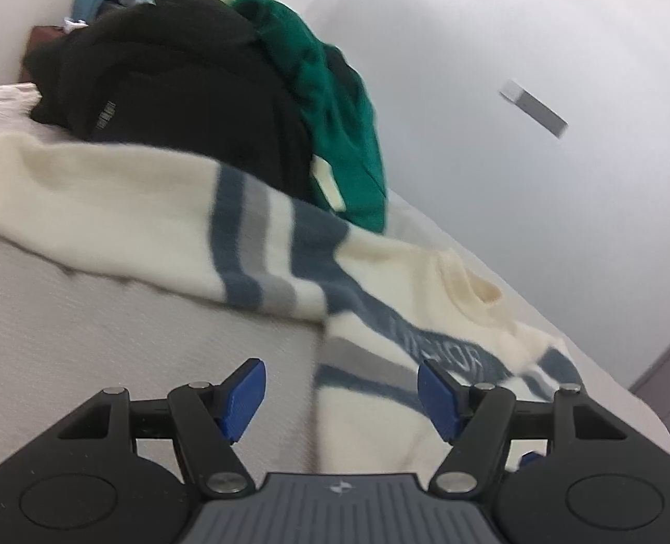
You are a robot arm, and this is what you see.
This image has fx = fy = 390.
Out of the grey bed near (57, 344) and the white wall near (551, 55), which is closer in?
The grey bed
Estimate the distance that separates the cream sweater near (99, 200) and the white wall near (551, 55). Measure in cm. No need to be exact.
183 centimetres
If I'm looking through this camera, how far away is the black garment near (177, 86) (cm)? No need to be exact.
34 centimetres
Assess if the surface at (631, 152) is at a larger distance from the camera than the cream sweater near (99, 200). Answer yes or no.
Yes
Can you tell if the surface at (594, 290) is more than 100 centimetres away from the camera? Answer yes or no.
Yes
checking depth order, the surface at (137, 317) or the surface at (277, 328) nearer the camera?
The surface at (137, 317)
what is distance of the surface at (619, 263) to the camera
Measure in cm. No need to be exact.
145 centimetres
